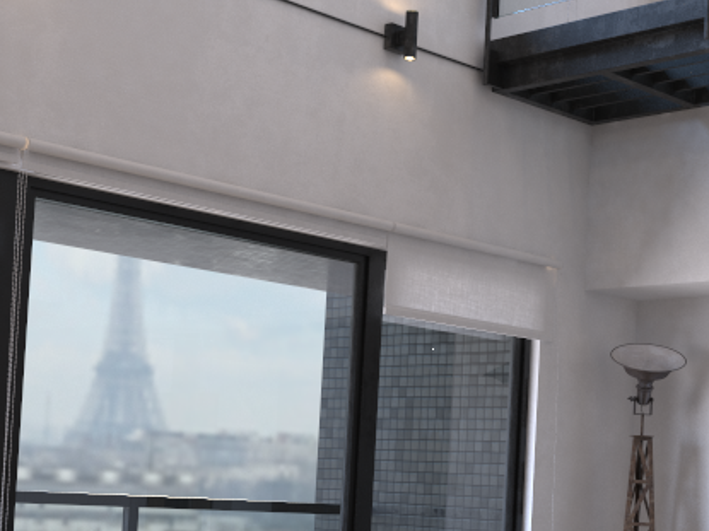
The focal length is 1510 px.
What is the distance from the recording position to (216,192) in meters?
5.36

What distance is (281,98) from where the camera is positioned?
18.5 feet

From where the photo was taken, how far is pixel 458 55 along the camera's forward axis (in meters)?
6.31

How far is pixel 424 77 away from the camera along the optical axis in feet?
20.2

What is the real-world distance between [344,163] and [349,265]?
15.7 inches

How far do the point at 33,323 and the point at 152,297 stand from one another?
1.58 ft

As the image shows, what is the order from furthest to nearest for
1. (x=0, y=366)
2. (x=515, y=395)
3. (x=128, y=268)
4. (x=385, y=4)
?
(x=515, y=395) → (x=385, y=4) → (x=128, y=268) → (x=0, y=366)

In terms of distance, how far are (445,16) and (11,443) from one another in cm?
259

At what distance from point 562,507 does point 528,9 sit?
2.14 metres

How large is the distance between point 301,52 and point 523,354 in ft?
5.62

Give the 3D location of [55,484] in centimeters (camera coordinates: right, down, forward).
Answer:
(-98, 72, 496)

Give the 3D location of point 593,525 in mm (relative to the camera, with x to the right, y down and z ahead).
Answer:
(1080, 1169, 6728)

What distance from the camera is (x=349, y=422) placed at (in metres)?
5.86

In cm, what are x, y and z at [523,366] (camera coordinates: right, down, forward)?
(74, 44, 655)

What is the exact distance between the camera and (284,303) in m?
5.68

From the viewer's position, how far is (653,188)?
659 cm

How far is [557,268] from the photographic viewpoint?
21.7 ft

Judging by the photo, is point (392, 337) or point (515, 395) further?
point (515, 395)

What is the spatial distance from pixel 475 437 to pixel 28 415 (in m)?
2.15

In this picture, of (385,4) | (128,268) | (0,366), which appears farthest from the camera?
(385,4)

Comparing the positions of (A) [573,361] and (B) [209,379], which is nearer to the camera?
(B) [209,379]

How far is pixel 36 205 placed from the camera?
4997 millimetres

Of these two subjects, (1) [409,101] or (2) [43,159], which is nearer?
(2) [43,159]
